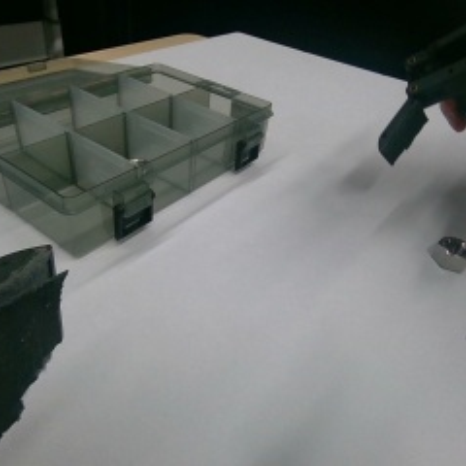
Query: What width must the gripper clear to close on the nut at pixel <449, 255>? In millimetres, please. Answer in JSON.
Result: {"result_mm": 22}
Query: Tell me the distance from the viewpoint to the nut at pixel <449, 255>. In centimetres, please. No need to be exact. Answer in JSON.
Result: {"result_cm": 26}
